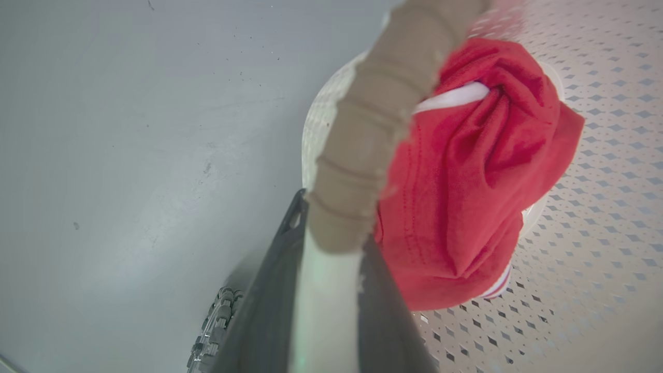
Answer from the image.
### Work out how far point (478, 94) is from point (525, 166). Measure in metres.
Approximately 0.044 m.

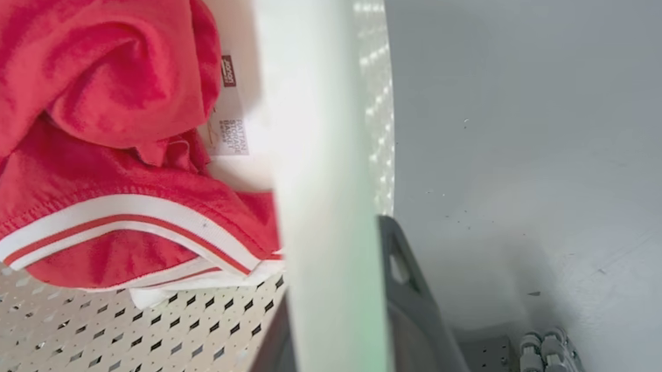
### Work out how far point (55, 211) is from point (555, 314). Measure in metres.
Approximately 0.480 m.

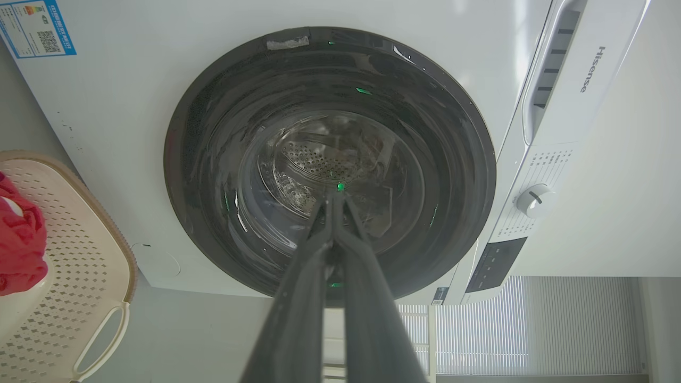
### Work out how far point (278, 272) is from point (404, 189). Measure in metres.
Approximately 0.284 m.

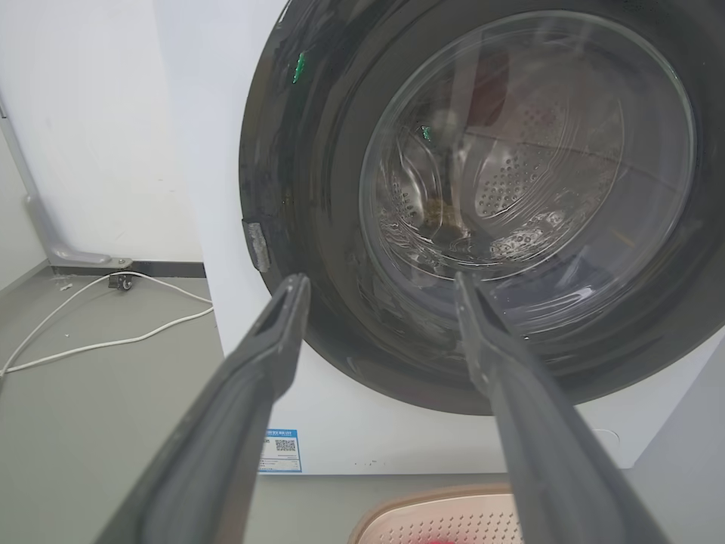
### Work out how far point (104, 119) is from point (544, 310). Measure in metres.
Approximately 1.026 m.

